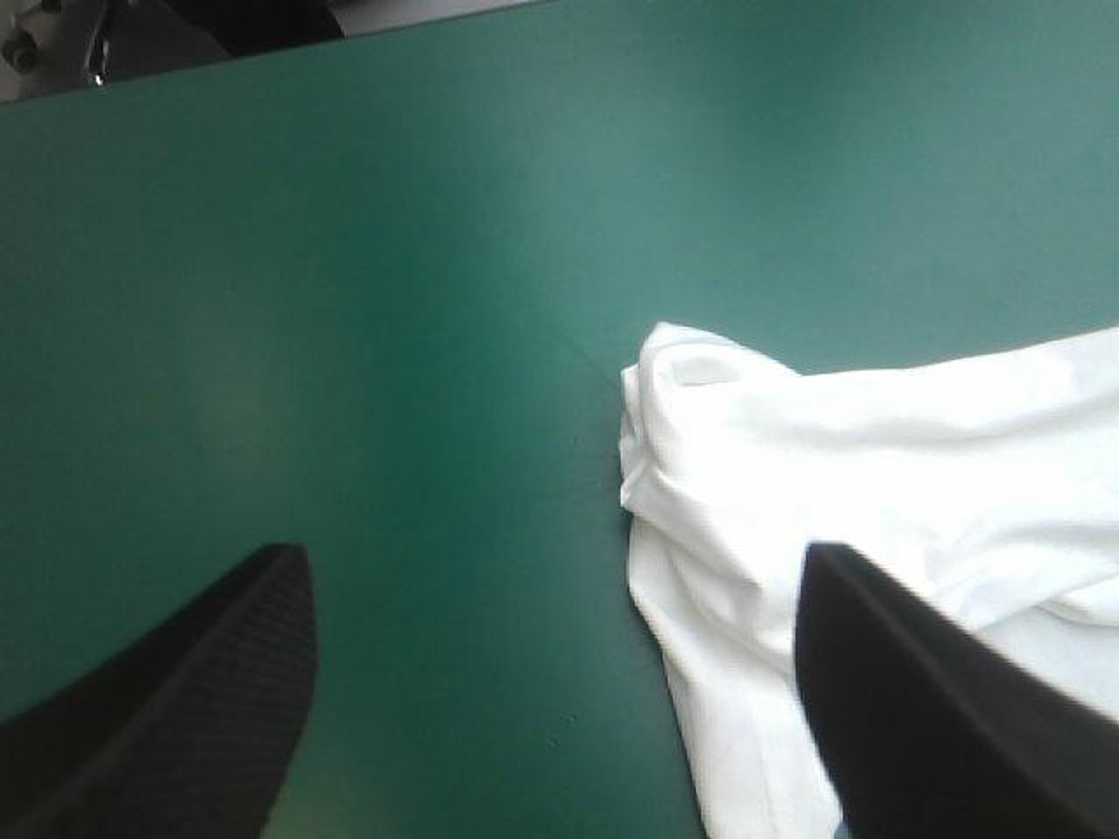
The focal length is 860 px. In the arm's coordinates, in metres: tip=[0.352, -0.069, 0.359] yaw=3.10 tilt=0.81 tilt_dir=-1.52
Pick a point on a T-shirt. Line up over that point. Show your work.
T-shirt: pixel (822, 474)
Spot straight below the gripper: (625, 726)
Offset right in the image ≈ 0.101 m
Offset up in the image ≈ 0.108 m
Image right, in the arm's axes = (cos(yaw), sin(yaw)) = (cos(3.10), sin(3.10)) = (-0.999, 0.042)
Image up, in the arm's axes = (-sin(yaw), cos(yaw)) = (-0.042, -0.999)
Move = offset right · image right + offset up · image up = 0.101 · (-0.999, 0.042) + 0.108 · (-0.042, -0.999) = (-0.105, -0.104) m
Goal = tip + move = (0.352, -0.069) + (-0.105, -0.104) = (0.247, -0.173) m
Length of the move = √((-0.105)² + (-0.104)²) = 0.148 m
Lined up to begin with (within 0.02 m)? 0.148 ≥ 0.02, so no
